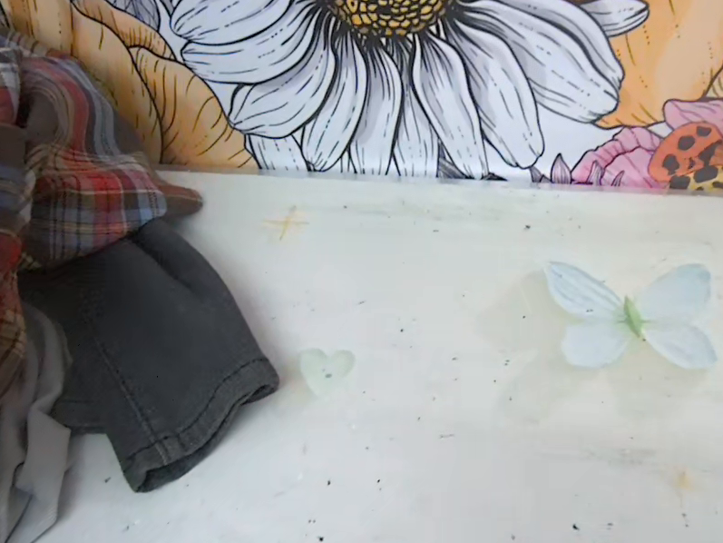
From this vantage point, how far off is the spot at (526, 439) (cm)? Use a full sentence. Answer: Relative to the camera, the spot at (526, 439) sits at a depth of 30.4 centimetres.
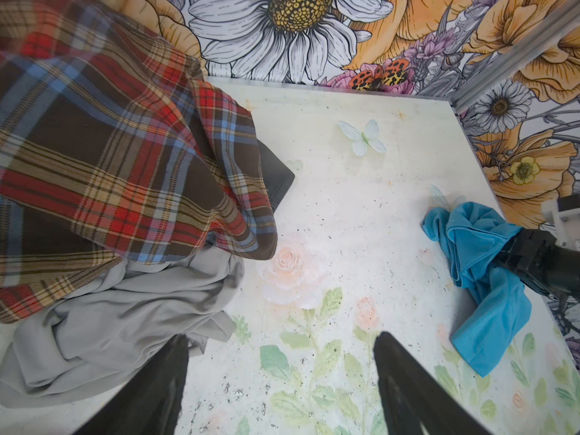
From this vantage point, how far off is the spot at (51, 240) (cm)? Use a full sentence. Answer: Relative to the camera, the spot at (51, 240) sits at a depth of 19.4 centimetres.
